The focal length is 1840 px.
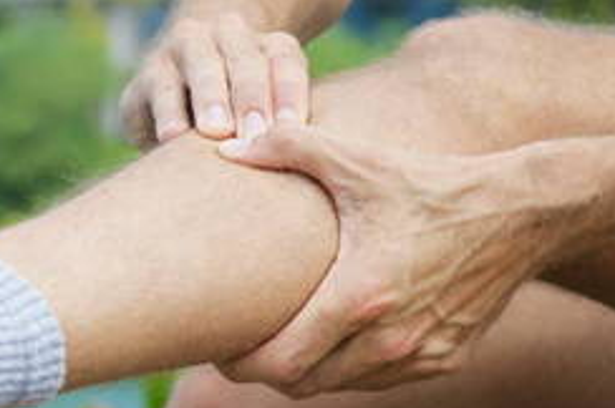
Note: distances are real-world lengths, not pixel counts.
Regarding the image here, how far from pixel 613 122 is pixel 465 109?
142 mm

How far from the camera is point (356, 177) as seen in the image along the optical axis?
4.67 feet

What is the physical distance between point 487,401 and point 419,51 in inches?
18.0

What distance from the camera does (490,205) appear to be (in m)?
1.43

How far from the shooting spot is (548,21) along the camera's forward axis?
165 cm

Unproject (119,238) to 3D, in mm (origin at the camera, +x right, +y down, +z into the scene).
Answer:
(-139, 25, 1362)

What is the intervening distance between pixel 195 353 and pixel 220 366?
0.07 m

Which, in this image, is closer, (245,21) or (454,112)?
(454,112)

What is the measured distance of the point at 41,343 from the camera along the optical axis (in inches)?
51.6

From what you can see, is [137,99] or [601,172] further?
[137,99]

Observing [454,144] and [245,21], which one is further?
[245,21]

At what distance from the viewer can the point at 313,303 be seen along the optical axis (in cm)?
142

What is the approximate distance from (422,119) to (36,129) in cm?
2745

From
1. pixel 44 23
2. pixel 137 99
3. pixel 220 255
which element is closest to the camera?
pixel 220 255

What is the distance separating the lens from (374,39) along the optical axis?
29819 millimetres

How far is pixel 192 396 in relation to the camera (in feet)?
6.14

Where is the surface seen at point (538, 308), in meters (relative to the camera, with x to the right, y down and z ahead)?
(0.23, 0.10, 1.86)

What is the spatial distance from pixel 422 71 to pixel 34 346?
418 millimetres

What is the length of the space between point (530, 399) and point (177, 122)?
0.51m

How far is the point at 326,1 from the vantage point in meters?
2.06

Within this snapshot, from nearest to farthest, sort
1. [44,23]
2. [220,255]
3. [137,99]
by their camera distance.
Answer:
[220,255]
[137,99]
[44,23]

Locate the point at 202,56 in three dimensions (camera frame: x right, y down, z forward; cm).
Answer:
(-9, -13, 165)

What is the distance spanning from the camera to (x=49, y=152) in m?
28.5
